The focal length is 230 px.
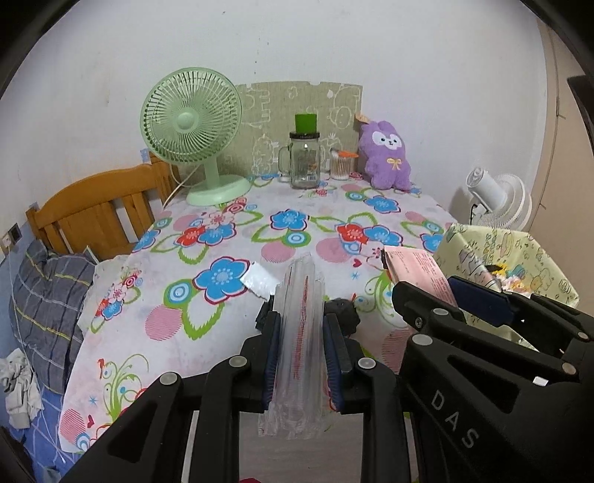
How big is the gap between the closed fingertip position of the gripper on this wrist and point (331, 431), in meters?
0.119

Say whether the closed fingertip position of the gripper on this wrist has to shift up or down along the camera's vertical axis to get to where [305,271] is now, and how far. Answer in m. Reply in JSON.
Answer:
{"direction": "up", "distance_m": 0.028}

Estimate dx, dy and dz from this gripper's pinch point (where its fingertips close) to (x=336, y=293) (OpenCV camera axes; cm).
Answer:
(4.7, 0.8, 15.2)

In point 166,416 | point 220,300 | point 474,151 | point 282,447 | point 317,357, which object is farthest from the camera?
point 474,151

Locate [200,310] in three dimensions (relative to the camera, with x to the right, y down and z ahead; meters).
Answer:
(-0.124, 0.064, 0.263)

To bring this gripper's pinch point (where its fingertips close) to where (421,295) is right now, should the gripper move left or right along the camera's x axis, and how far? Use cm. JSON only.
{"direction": "right", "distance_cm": 6.2}

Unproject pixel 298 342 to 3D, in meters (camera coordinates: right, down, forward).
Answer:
(-0.001, 0.039, 0.105)

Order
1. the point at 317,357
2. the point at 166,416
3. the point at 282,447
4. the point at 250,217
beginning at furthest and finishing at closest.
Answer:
the point at 250,217 → the point at 282,447 → the point at 317,357 → the point at 166,416

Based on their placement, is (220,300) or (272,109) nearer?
(220,300)

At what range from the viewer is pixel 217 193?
49.8 centimetres

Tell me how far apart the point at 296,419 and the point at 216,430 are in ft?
0.159

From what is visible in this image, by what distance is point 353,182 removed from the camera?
0.585m

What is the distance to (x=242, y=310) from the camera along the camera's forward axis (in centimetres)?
26.5

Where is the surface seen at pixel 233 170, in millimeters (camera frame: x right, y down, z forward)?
(-196, -267, 627)

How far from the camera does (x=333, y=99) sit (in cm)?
52.2

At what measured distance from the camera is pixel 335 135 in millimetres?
593

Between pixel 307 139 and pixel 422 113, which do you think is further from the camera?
pixel 422 113

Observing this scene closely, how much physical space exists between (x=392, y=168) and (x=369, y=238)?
0.905 feet

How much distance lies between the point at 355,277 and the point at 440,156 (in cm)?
67.0

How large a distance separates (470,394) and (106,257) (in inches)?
41.94

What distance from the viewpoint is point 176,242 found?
15.00 inches

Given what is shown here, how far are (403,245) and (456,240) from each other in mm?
151

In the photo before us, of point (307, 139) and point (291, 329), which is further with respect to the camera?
point (307, 139)

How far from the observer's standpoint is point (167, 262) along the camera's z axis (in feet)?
1.105

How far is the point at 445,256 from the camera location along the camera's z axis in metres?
0.231

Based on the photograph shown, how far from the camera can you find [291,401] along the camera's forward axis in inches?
3.40

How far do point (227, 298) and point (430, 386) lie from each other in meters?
0.264
